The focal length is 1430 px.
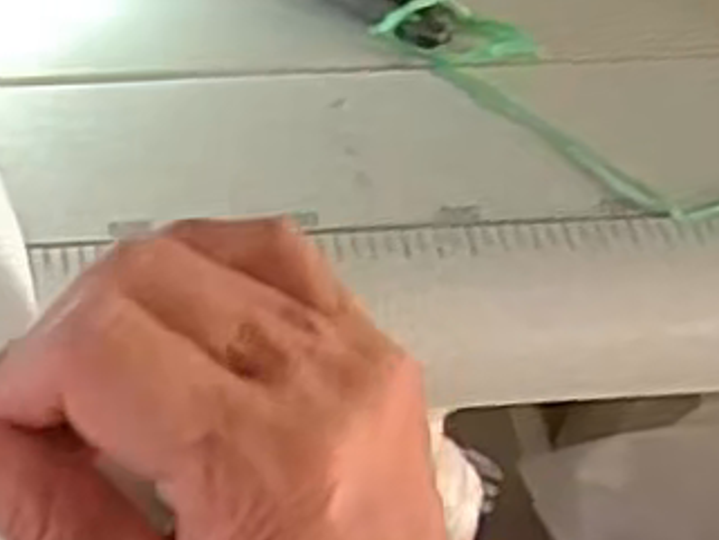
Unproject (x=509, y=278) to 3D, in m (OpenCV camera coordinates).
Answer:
(0.042, 0.003, 0.426)

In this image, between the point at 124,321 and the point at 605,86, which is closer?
the point at 124,321

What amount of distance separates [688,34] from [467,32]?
0.245 ft

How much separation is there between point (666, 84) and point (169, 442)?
298mm

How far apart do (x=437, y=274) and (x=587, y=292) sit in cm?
4.4

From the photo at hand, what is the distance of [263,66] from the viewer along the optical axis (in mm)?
456

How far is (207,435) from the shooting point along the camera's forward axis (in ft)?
0.726

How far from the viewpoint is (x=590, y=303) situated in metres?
0.429

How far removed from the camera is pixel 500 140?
1.492ft

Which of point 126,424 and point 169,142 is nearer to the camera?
point 126,424

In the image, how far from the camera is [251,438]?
0.223m

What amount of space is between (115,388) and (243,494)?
26mm

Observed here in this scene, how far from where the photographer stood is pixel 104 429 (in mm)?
225

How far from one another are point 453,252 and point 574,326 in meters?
0.039

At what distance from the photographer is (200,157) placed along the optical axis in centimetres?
43.1

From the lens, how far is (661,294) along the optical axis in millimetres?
435

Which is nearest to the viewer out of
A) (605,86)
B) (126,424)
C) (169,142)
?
(126,424)

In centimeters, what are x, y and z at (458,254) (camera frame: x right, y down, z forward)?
(2.7, -0.5, 42.6)

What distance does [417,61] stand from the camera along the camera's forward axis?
46.8 centimetres

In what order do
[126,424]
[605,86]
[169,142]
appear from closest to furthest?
[126,424]
[169,142]
[605,86]

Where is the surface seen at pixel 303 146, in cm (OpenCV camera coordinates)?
(-1.7, -3.7, 43.8)

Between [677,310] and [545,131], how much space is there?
0.070 metres
